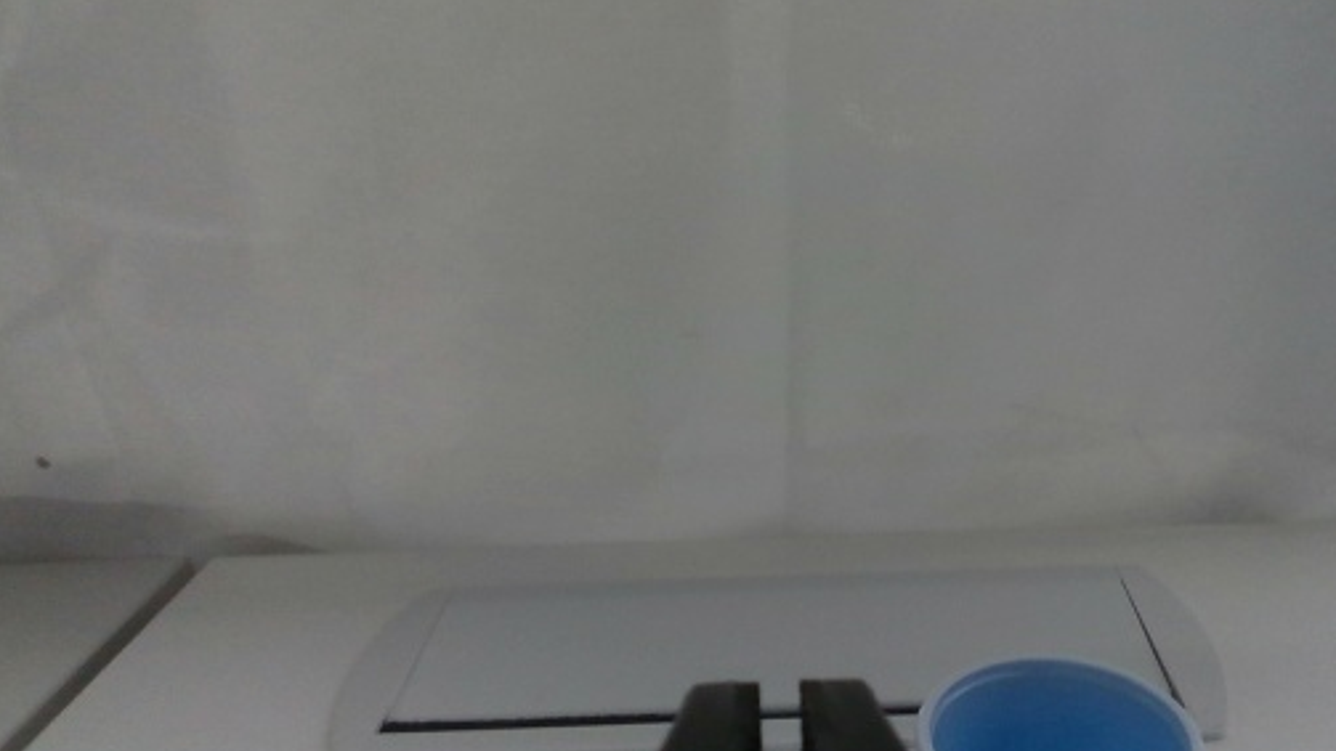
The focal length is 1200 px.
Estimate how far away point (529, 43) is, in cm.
48.3
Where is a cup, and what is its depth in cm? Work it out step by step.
Position in the image: (1053, 733)
Endpoints: (917, 735), (1199, 735)
Apparent size = 1199 − 917 = 282 px
Actual size ≈ 7.0 cm
Depth = focal length × actual size ÷ apparent size = 1200 × 7.0 ÷ 282 = 29.8 cm
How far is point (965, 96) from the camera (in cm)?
49.5
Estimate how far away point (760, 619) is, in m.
0.512
